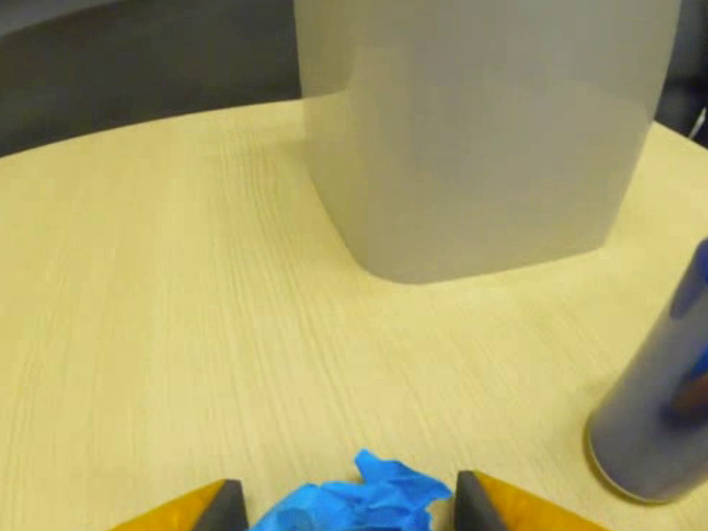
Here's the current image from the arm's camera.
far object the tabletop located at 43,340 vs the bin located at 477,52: the tabletop
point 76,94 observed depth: 53 centimeters
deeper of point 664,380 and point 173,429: point 173,429
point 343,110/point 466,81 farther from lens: point 343,110
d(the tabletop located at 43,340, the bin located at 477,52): 29 centimeters
